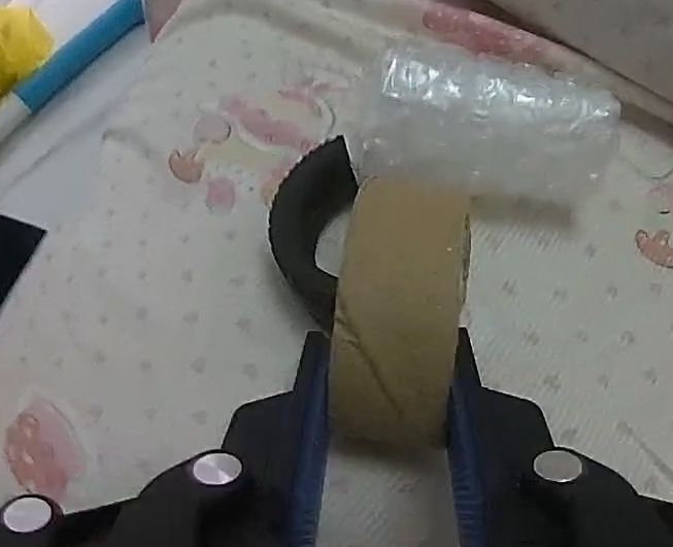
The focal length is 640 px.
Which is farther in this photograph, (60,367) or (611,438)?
(60,367)

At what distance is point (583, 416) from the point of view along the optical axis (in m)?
0.13

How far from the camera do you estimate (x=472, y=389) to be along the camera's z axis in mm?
103

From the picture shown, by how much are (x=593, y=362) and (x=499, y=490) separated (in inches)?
2.69

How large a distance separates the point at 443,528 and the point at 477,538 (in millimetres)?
45

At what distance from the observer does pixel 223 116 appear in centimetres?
19.0

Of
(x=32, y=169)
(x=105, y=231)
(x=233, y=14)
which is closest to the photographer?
(x=105, y=231)

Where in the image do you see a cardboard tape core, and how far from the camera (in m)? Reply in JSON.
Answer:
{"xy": [401, 303], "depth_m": 0.106}

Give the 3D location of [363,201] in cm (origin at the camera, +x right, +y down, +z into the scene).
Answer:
(0.5, -1.3, 11.7)

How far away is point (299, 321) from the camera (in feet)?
0.49

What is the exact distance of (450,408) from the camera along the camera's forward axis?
10.3cm

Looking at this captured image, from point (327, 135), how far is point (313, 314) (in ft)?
0.19

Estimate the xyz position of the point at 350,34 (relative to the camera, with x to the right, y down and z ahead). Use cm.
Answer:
(0.4, -7.7, 19.6)

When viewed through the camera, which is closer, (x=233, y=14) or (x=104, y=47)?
(x=233, y=14)

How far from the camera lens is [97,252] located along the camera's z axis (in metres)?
0.17

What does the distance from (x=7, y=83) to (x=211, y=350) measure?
91.1cm

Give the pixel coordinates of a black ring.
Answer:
[298, 246]

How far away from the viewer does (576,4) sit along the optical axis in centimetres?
16.4

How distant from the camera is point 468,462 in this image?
87 millimetres
